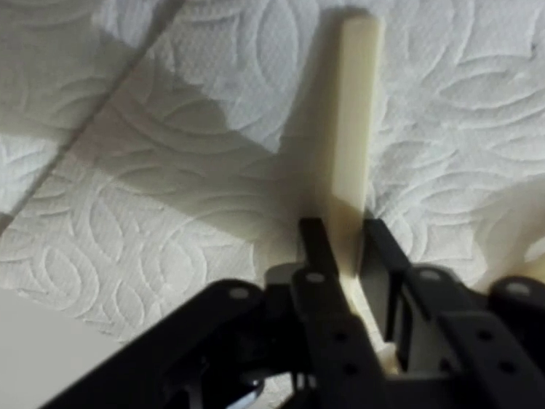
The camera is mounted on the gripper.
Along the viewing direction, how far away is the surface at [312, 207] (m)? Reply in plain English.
It's 0.162 meters away.
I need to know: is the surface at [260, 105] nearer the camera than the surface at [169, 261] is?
yes
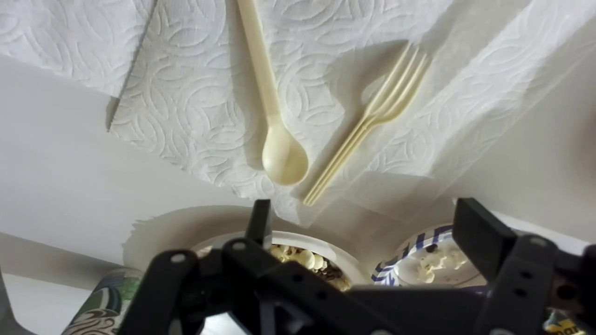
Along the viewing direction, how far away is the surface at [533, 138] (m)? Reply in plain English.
It's 0.258 meters away.
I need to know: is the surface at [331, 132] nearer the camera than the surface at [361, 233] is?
yes
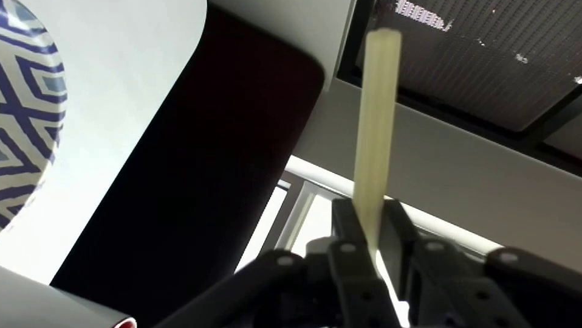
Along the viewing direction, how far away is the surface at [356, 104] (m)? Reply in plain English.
It's 1.160 meters away.
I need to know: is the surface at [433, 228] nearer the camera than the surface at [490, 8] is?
no
